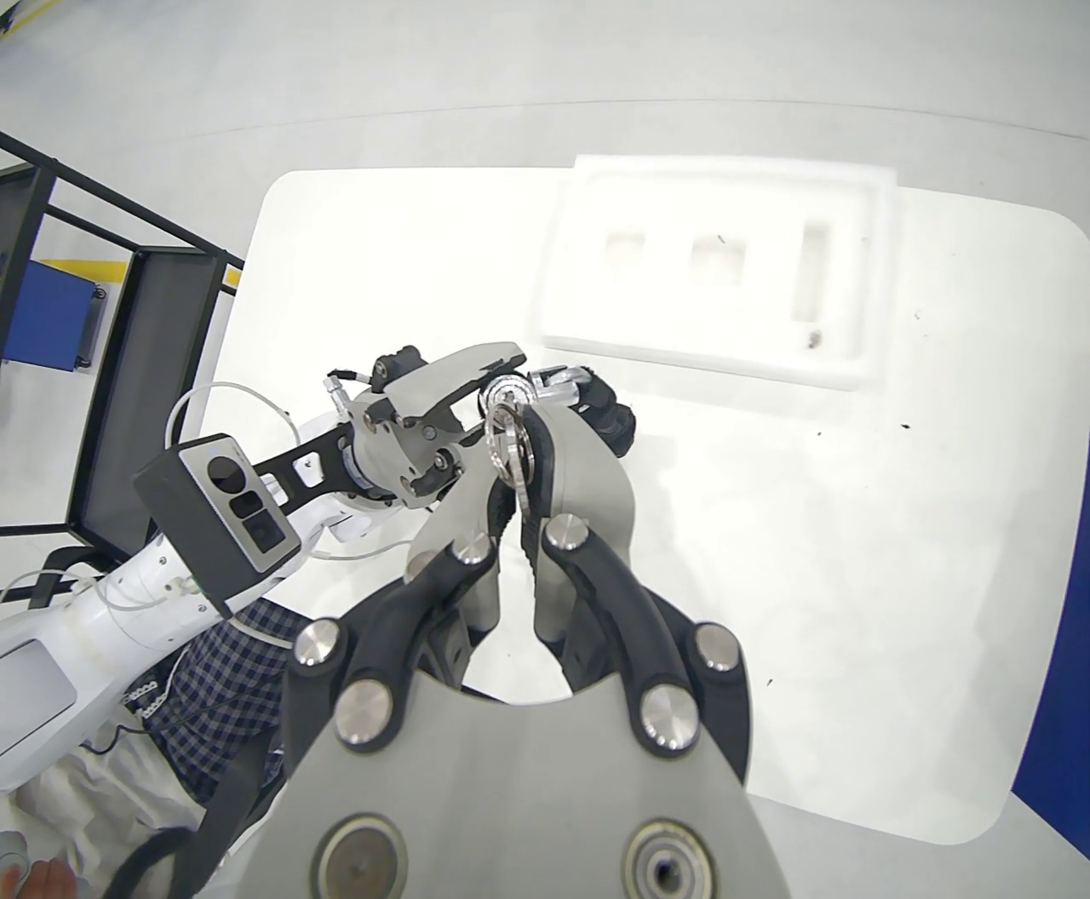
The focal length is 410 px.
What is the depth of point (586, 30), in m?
1.213
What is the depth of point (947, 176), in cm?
87.2
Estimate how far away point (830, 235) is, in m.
0.363
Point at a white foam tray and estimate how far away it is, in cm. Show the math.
Position in the image: (716, 359)
Edge pixels: (555, 248), (887, 281)
Size in pixels = √((887 − 555)² + (281 − 248)²) = 334 px
Physical size ≈ 31.6 cm
Distance = focal length × physical size ÷ size in pixels = 410 × 31.6 ÷ 334 = 38.8 cm
